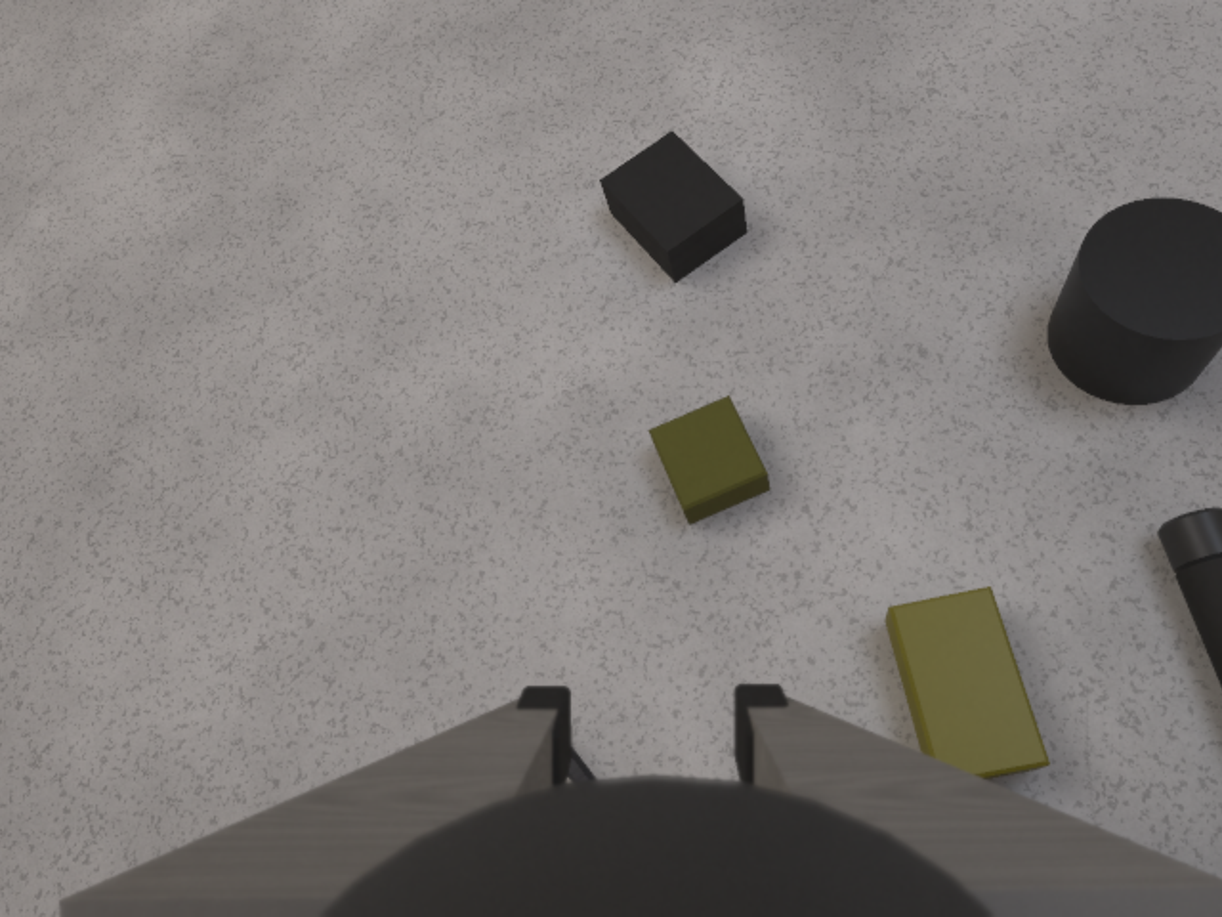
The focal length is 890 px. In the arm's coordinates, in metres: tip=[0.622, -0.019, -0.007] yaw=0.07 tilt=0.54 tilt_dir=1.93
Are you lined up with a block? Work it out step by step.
Block: at (965, 684)
Spot straight below the gripper: (707, 762)
Error right in the picture ~ 0.053 m
Error up in the picture ~ 0.012 m
Picture right, in the arm's axes = (cos(yaw), sin(yaw)) = (cos(0.07), sin(0.07)) = (0.998, 0.070)
Picture up, in the arm's axes = (-sin(yaw), cos(yaw)) = (-0.070, 0.998)
Move = error right * picture right + error up * picture up = 0.053 * (0.998, 0.070) + 0.012 * (-0.070, 0.998) = (0.052, 0.016) m
Target = tip + move = (0.622, -0.019) + (0.052, 0.016) = (0.674, -0.003) m
Length of the move = sqrt(0.052**2 + 0.016**2) = 0.054 m
Lined up (within 0.02 m)? 0.054 >= 0.02, so no
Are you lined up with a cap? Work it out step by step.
Cap: at (1152, 298)
Spot straight below the gripper: (707, 762)
Error right in the picture ~ 0.098 m
Error up in the picture ~ 0.086 m
Picture right, in the arm's axes = (cos(yaw), sin(yaw)) = (cos(0.07), sin(0.07)) = (0.998, 0.070)
Picture up, in the arm's axes = (-sin(yaw), cos(yaw)) = (-0.070, 0.998)
Move = error right * picture right + error up * picture up = 0.098 * (0.998, 0.070) + 0.086 * (-0.070, 0.998) = (0.092, 0.093) m
Target = tip + move = (0.622, -0.019) + (0.092, 0.093) = (0.714, 0.074) m
Length of the move = sqrt(0.092**2 + 0.093**2) = 0.131 m
Lined up (within 0.02 m)? 0.131 >= 0.02, so no
